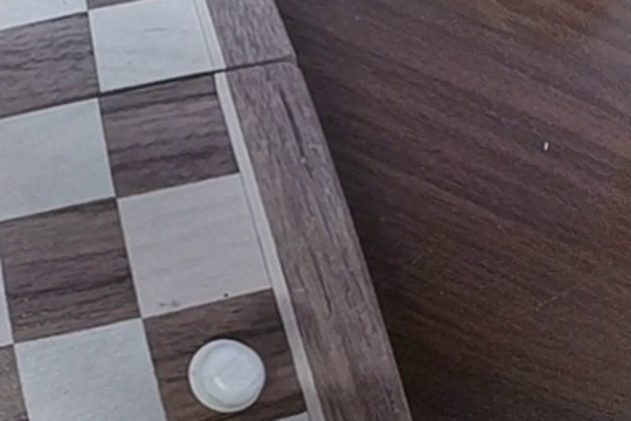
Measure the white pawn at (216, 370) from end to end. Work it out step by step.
True size ≈ 1.6 cm
Opposite edges: (191, 358), (259, 392)
Apparent size = √((259 - 191)² + (392 - 358)²) = 76 px
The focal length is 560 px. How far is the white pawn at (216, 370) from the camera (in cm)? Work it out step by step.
Depth = focal length × true size / apparent size = 560 × 1.6 / 76 = 11.8 cm
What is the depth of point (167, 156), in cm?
13.7
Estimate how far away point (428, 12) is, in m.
0.197
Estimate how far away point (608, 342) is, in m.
0.153
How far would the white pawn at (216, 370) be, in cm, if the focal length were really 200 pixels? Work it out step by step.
Depth = focal length × true size / apparent size = 200 × 1.6 / 76 = 4.2 cm
